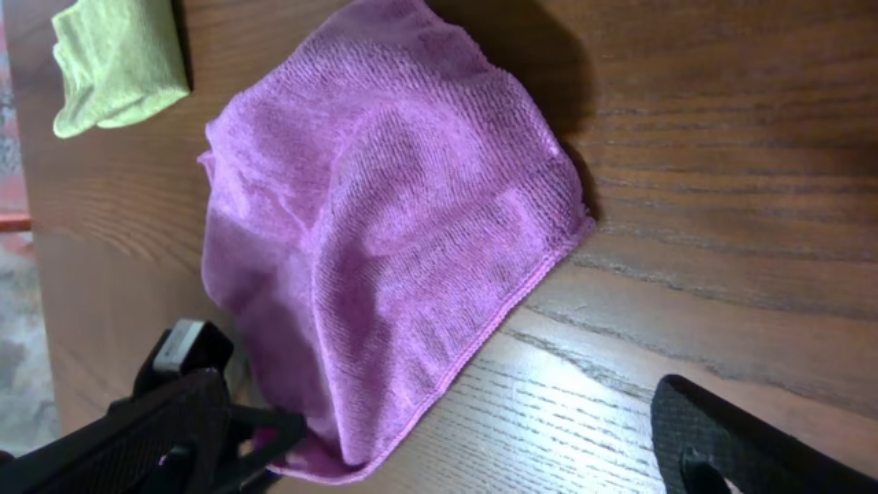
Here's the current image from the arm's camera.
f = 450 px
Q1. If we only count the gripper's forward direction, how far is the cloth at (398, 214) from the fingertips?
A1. Roughly 11.1 centimetres ahead of the tips.

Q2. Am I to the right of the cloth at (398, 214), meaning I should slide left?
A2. yes

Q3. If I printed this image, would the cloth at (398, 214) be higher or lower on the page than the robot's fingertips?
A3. In the image, the cloth at (398, 214) appears higher than the robot's fingertips.

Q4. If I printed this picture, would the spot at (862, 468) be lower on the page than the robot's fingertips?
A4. Yes.

